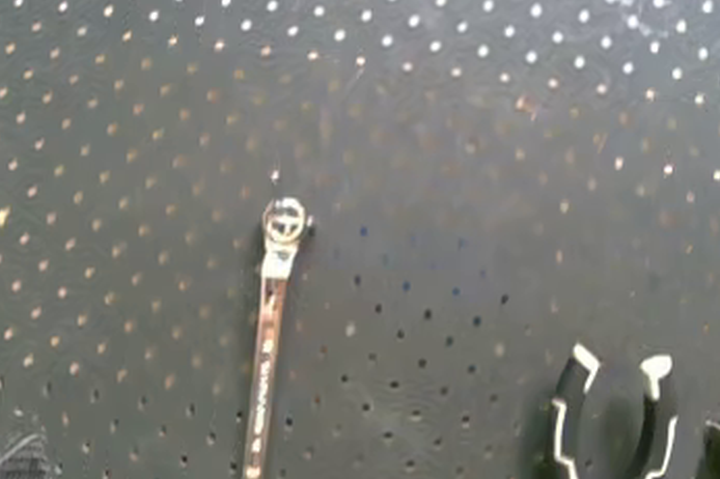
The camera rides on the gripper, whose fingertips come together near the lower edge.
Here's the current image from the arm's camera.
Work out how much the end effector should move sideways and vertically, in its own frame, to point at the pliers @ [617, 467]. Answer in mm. right 118 mm, then down 188 mm
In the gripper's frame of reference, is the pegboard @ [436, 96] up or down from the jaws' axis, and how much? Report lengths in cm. down 2.6 cm
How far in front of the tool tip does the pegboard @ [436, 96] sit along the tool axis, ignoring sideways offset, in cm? 28.0 cm
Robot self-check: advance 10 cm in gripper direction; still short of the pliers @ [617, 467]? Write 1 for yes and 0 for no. 1
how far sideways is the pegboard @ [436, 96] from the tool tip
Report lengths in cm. right 2.2 cm
